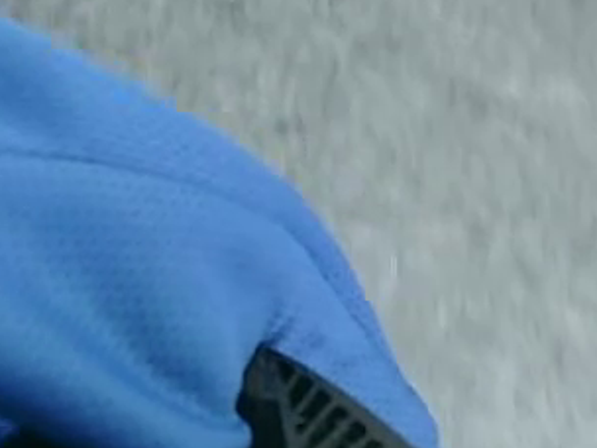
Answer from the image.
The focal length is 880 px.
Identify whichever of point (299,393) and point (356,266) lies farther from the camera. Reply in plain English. When point (299,393) and point (356,266) are compared by camera distance, the farther is point (356,266).
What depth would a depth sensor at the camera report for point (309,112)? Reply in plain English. The range from the camera to point (309,112) is 33.0 centimeters.
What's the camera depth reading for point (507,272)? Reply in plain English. The distance from the camera to point (507,272) is 34.6 centimeters.
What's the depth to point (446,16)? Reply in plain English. In this image, the depth of point (446,16) is roughly 36.3 centimeters.
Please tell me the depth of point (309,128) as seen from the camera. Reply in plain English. Seen from the camera, point (309,128) lies at a depth of 32.9 centimeters.
